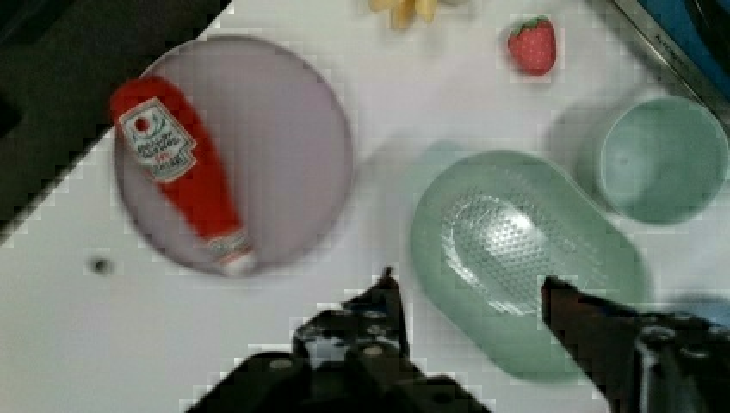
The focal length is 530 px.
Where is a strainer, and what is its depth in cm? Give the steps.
Pixel: (525, 258)
Endpoints: (457, 326), (585, 198)
Apparent size = sqrt((585 - 457)^2 + (326 - 198)^2) = 181 px
Physical size ≈ 18.7 cm
Distance from the camera = focal length * physical size / apparent size = 530 * 18.7 / 181 = 54.8 cm
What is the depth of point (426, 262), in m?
0.561
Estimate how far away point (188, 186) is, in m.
0.510
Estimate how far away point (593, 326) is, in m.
0.149
